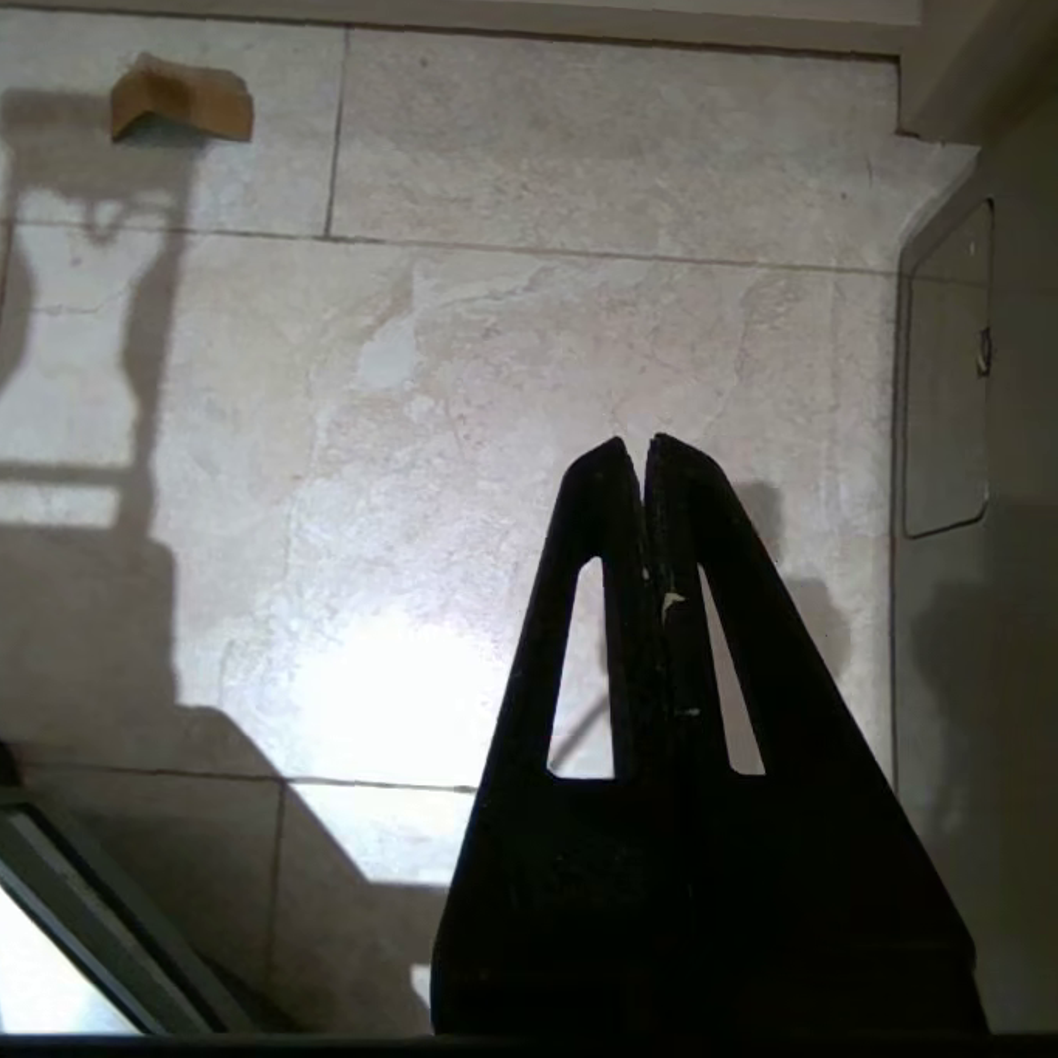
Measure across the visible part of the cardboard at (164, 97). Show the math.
Physical span ≈ 8.4 cm
Opposite edges: (110, 97), (251, 97)
Span in the image = 251 - 110 = 141 px
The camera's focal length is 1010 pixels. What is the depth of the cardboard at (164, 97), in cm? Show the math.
Depth = focal length · physical span / span in the image = 1010 · 8.4 / 141 = 60.2 cm
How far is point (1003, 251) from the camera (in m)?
0.468
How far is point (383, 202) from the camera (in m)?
0.632
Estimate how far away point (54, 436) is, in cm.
61.0
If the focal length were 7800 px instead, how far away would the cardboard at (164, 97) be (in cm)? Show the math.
Depth = focal length · physical span / span in the image = 7800 · 8.4 / 141 = 464.7 cm
